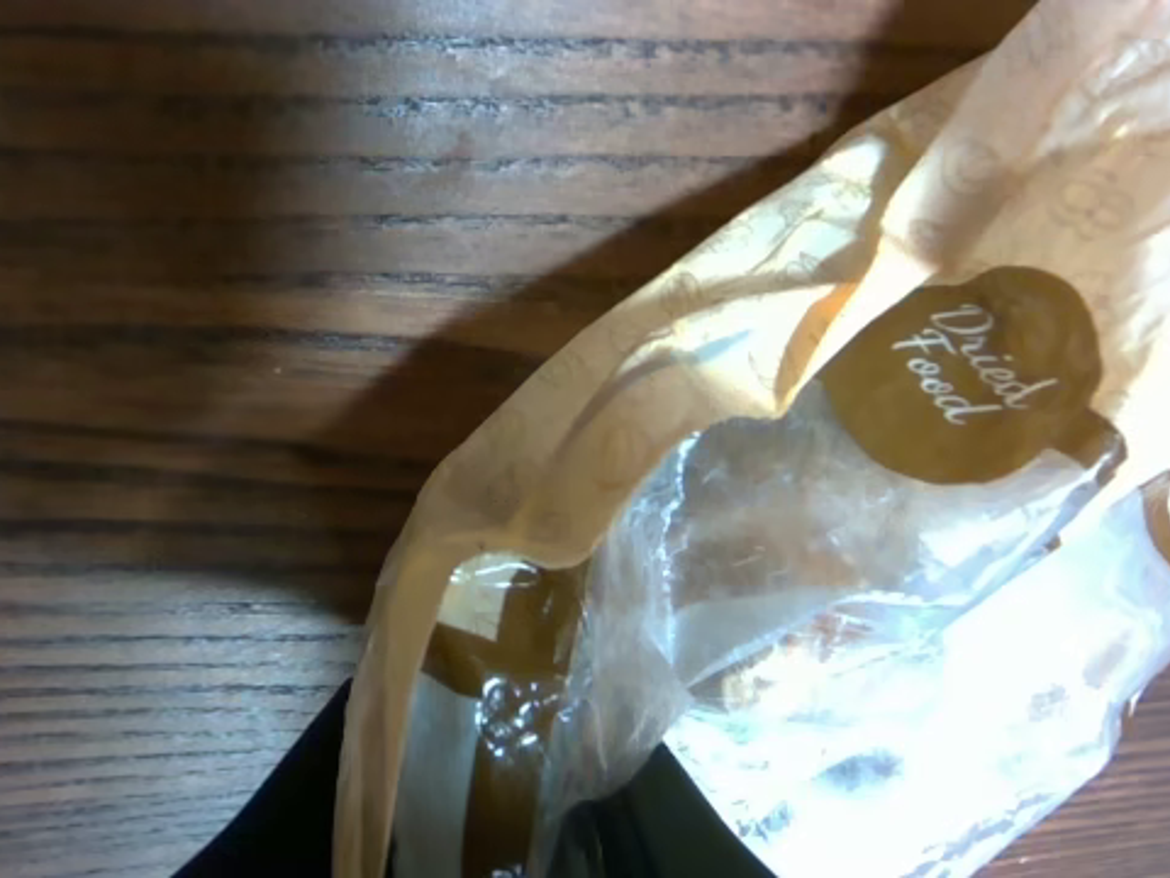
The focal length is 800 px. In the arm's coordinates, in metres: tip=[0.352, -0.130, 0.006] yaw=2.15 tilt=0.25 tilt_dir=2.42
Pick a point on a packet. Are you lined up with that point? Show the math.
Packet: pixel (905, 398)
Spot straight below the gripper: (471, 720)
Error right in the picture ~ 0.055 m
Error up in the picture ~ 0.036 m
Picture right, in the arm's axes = (cos(yaw), sin(yaw)) = (cos(2.15), sin(2.15)) = (-0.547, 0.837)
Picture up, in the arm's axes = (-sin(yaw), cos(yaw)) = (-0.837, -0.547)
Move = error right * picture right + error up * picture up = 0.055 * (-0.547, 0.837) + 0.036 * (-0.837, -0.547) = (-0.060, 0.026) m
Goal = tip + move = (0.352, -0.130) + (-0.060, 0.026) = (0.292, -0.104) m
Length of the move = sqrt((-0.060)**2 + 0.026**2) = 0.065 m
Lined up (within 0.02 m)? 0.065 >= 0.02, so no
